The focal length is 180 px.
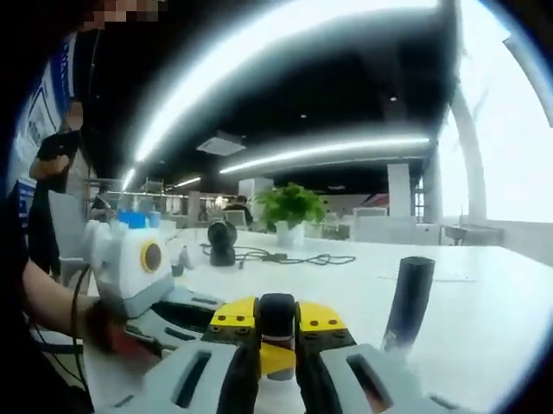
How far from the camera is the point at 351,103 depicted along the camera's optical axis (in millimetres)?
2265

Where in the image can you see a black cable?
(285, 256)

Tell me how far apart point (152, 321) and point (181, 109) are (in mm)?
3173

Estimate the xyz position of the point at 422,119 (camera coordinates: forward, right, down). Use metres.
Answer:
(2.180, 2.365, -1.609)

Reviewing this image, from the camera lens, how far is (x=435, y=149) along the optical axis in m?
2.79

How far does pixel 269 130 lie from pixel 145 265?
3.46m

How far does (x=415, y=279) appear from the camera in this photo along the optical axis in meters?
0.12

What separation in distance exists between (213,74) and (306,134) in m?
2.08

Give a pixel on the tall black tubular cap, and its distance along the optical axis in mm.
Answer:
[408, 302], 123 mm

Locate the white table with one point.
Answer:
(484, 285)

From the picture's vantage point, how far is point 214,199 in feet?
15.72

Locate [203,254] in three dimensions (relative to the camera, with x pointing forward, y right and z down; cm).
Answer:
(62.6, -30.4, 15.9)

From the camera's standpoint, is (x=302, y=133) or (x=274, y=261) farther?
(x=302, y=133)

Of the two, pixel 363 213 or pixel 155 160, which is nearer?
pixel 363 213

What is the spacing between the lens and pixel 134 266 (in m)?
0.10

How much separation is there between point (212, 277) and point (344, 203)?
15.778 feet

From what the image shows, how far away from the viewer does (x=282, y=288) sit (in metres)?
0.38

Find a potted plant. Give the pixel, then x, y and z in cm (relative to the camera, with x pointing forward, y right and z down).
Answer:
(292, 210), at (84.0, 3.6, -1.2)

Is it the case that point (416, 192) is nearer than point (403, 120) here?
No

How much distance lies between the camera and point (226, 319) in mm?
77

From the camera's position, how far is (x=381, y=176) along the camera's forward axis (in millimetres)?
4448
